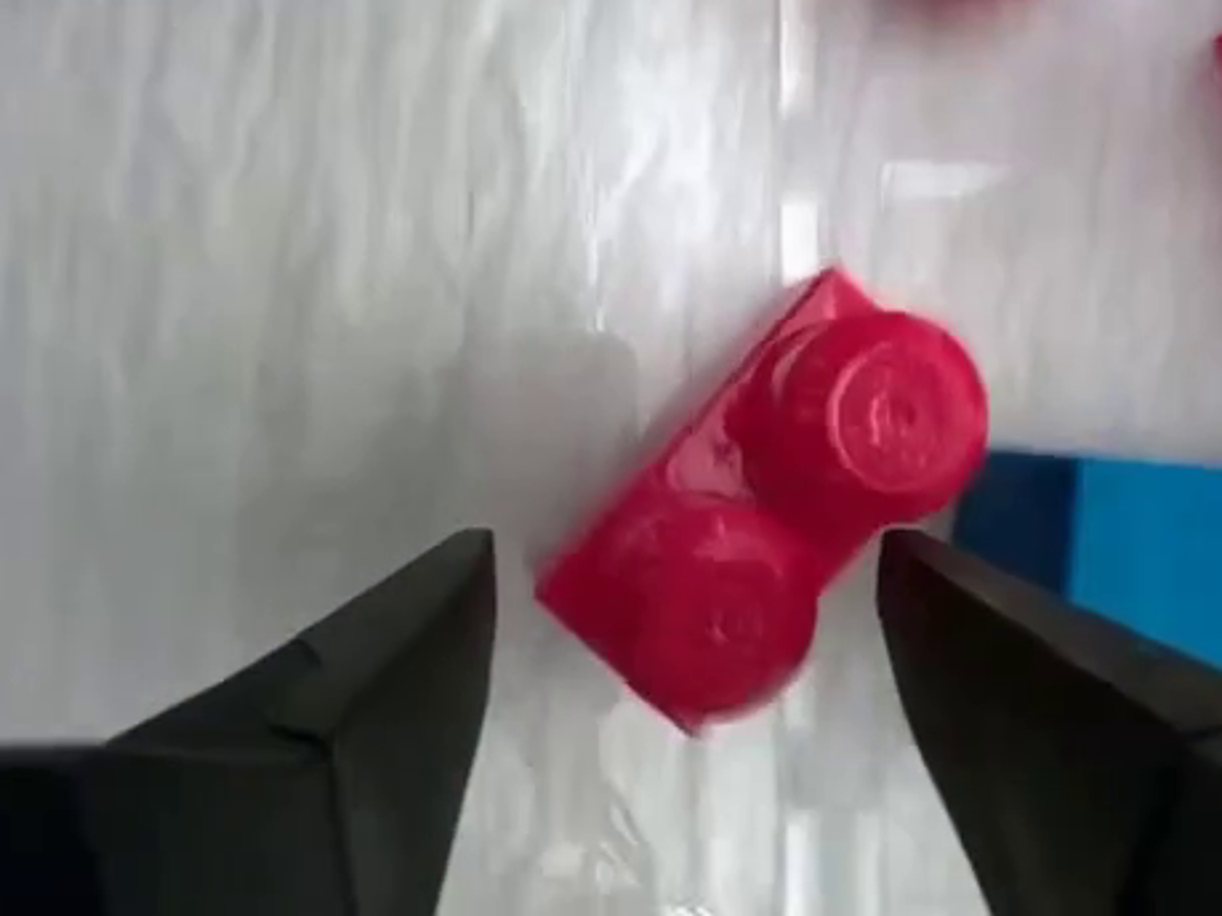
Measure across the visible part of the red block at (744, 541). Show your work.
True size ~ 5.5 cm
Endpoints: (623, 675), (938, 327)
Apparent size = sqrt((938 - 623)**2 + (675 - 327)**2) = 469 px
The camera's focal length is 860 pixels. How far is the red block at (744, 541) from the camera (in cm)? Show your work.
Distance = focal length * true size / apparent size = 860 * 5.5 / 469 = 10.1 cm
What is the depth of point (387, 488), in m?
0.137
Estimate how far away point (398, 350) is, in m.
0.138
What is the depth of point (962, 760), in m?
0.086
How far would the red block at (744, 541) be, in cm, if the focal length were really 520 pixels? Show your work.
Distance = focal length * true size / apparent size = 520 * 5.5 / 469 = 6.1 cm
